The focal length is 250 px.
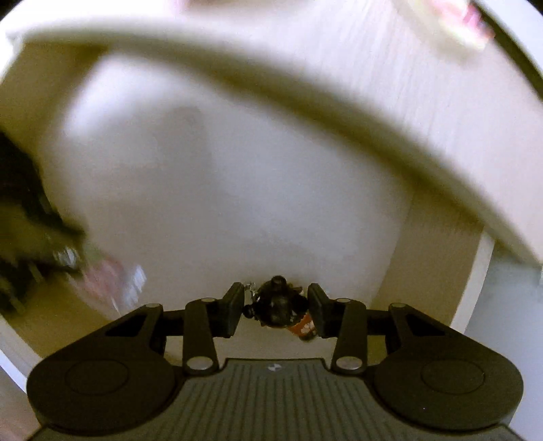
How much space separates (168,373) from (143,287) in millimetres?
156

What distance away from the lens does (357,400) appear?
0.043 metres

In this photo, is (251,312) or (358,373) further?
(251,312)

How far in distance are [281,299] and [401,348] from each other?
0.249 feet

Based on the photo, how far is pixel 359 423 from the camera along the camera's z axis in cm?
3.8

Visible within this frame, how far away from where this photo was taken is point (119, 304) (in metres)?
0.183

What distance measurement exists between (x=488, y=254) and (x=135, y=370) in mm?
167

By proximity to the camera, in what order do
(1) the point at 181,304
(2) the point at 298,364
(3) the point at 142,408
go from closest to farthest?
1. (3) the point at 142,408
2. (2) the point at 298,364
3. (1) the point at 181,304

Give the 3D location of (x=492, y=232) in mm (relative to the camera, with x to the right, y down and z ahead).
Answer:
(123, -2, 107)

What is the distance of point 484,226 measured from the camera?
10.8cm

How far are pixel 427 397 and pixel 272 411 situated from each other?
0.113 feet

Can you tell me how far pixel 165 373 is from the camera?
4.9 centimetres

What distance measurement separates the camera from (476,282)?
109mm

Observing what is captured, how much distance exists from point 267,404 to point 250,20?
0.145 metres

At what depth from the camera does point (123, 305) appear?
0.602ft

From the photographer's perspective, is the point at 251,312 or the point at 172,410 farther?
the point at 251,312

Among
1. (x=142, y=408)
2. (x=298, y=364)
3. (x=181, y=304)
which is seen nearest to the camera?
(x=142, y=408)

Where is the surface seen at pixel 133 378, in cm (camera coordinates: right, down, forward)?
(-3.3, 3.3, 4.5)

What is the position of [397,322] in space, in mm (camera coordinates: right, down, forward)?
(40, 28, 74)

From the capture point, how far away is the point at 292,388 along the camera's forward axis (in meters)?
0.048

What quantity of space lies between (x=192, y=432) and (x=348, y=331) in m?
0.054

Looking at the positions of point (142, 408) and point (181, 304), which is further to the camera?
point (181, 304)

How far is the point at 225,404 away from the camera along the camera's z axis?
0.043m
